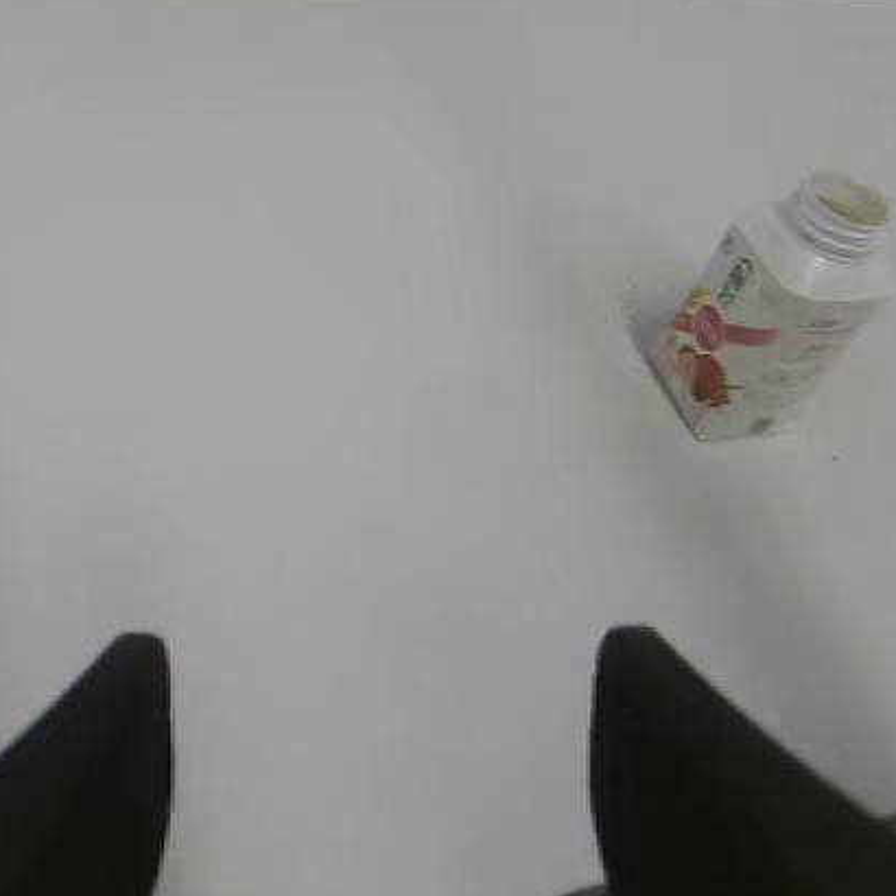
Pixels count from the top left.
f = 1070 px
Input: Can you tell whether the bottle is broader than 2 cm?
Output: yes
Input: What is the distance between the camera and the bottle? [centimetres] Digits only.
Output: 35.7
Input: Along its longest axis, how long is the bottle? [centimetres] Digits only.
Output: 10.5
